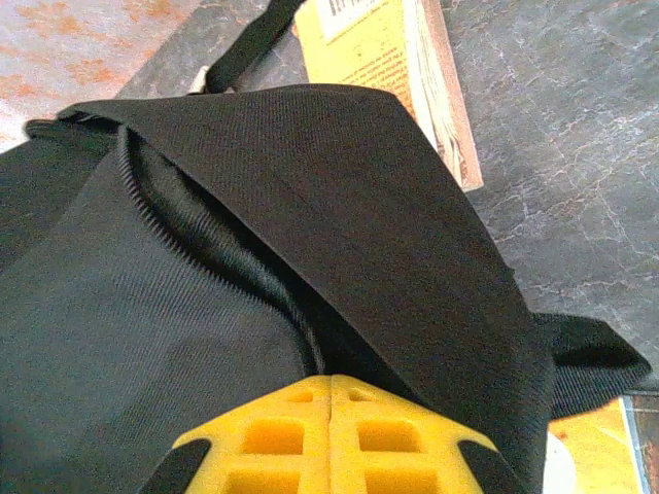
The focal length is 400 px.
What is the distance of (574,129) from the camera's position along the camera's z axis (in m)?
0.231

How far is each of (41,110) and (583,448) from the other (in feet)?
2.286

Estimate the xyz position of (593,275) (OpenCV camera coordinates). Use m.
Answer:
(0.151, 0.018, 0.231)

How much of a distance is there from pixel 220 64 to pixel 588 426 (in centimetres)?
41.4

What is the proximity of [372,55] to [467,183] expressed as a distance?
11.2 centimetres

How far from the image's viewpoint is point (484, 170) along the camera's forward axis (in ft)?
0.861

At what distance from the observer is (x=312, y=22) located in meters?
0.308

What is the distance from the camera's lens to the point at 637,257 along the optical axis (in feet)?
0.716

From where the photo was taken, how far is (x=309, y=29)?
312 mm

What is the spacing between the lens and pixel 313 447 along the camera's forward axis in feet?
0.204

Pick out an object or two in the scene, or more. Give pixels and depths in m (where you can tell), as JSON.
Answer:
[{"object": "yellow book", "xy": [396, 62], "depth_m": 0.265}, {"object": "student bag", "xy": [124, 308]}]

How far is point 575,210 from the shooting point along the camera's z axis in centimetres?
23.4

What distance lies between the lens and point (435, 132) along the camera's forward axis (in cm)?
25.0

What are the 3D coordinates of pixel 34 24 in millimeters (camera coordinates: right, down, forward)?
(-300, -220, 400)

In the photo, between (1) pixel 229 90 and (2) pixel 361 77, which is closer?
(2) pixel 361 77

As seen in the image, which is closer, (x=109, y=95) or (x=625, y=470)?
(x=625, y=470)

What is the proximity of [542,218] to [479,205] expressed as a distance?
3.9 centimetres
